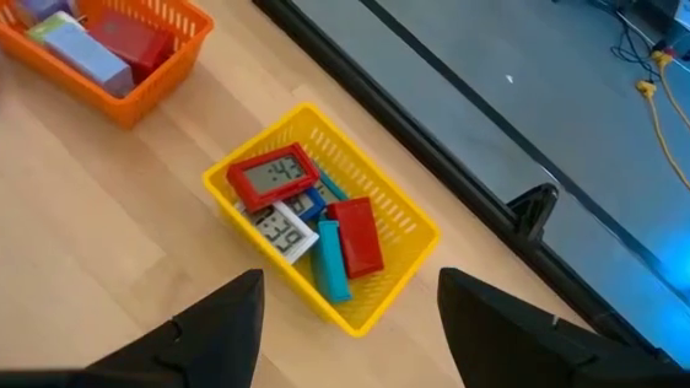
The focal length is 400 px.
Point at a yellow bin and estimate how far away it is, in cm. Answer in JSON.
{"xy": [372, 297], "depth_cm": 29.7}
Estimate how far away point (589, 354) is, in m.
0.060
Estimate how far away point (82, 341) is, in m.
0.263
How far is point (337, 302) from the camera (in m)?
0.294
